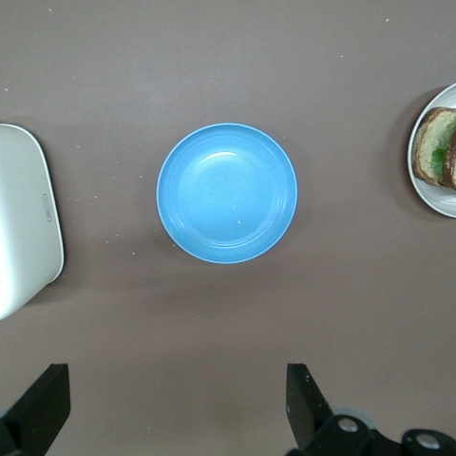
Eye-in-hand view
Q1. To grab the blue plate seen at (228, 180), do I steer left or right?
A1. right

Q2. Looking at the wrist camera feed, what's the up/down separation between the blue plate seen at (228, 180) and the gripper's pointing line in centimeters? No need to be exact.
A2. up by 10 cm

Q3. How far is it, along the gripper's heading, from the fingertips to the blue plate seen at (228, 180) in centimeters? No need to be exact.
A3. about 37 cm

